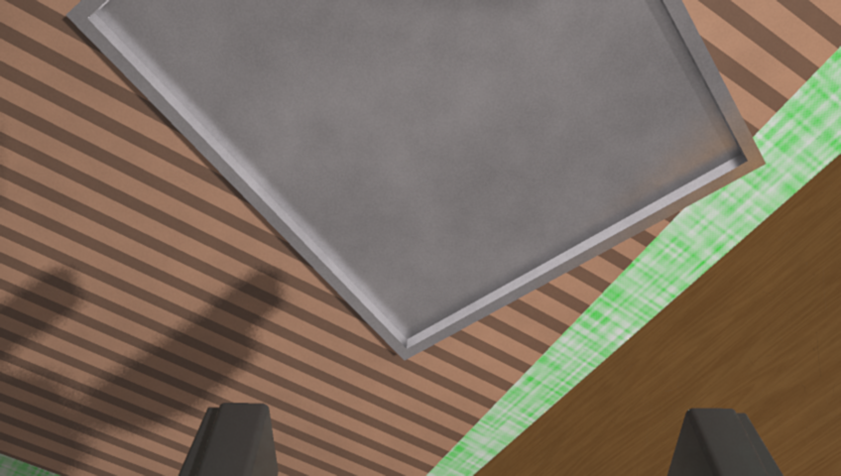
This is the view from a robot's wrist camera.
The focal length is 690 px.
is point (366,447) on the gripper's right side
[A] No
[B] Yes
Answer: [A]
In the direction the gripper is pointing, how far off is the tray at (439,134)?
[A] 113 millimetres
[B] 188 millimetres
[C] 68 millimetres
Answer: [B]
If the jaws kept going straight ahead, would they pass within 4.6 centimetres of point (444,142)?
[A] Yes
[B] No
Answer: [A]
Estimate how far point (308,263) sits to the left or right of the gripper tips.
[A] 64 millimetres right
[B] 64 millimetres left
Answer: [B]
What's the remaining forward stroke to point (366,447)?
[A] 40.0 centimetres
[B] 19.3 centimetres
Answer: [B]
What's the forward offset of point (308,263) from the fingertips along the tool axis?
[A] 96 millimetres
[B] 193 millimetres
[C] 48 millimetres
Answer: [B]
